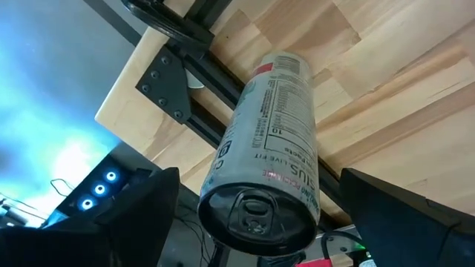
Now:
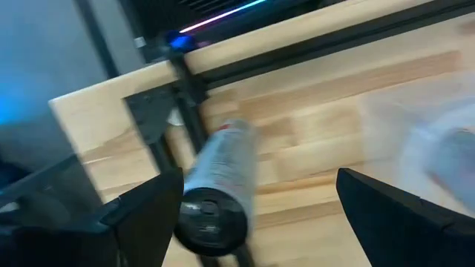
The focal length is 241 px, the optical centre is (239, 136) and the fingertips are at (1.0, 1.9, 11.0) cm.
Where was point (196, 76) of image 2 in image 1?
[185, 19]
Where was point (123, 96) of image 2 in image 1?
[136, 83]
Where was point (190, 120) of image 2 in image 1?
[210, 75]
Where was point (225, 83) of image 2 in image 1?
[222, 8]
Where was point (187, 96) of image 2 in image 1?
[190, 49]
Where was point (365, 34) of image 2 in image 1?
out of view
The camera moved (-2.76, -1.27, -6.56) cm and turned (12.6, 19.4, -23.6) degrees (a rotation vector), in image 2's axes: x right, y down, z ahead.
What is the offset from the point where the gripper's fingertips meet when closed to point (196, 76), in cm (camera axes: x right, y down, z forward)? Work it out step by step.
Match in image 1: (185, 19)
Lens distortion: small
Without the rotation = (185, 19) rotated by (-12.6, -19.4, 23.6) degrees = (145, 41)
Disparity in x = 145 − 196 = -51 px
Pixels from centre = 145 − 239 = -94 px
Depth = (focal length × move right − pixels from centre × move ahead) / disparity = (241 × (-2.76) − (-94) × (-6.56)) / (-51) = (-665.16 − 616.64) / (-51) = -1281.8 / (-51) = 25.1 cm
Right of the camera = (x − centre x) × depth / focal length = (196 − 239) × 25.1 / 241 = -4.5 cm
Down from the camera = (y − centre y) × depth / focal length = (76 − 136) × 25.1 / 241 = -6.2 cm
Offset = (right, down, depth) − fingertips = (-4.5, -6.2, 25.1) − (1.0, 1.9, 11.0) = (-5.5, -8.1, 14.1) cm
Between the fingers? no
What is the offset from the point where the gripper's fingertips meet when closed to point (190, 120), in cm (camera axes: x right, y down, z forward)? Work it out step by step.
Match in image 1: (210, 75)
Lens distortion: small
Without the rotation = (210, 75) rotated by (-12.6, -19.4, 23.6) degrees = (144, 101)
Disparity in x = 144 − 190 = -46 px
Pixels from centre = 144 − 239 = -95 px
Depth = (focal length × move right − pixels from centre × move ahead) / disparity = (241 × (-2.76) − (-95) × (-6.56)) / (-46) = (-665.16 − 623.2) / (-46) = -1288.36 / (-46) = 28.0 cm
Right of the camera = (x − centre x) × depth / focal length = (190 − 239) × 28.0 / 241 = -5.7 cm
Down from the camera = (y − centre y) × depth / focal length = (120 − 136) × 28.0 / 241 = -1.9 cm
Offset = (right, down, depth) − fingertips = (-5.7, -1.9, 28.0) − (1.0, 1.9, 11.0) = (-6.7, -3.8, 17.0) cm
Between the fingers? no
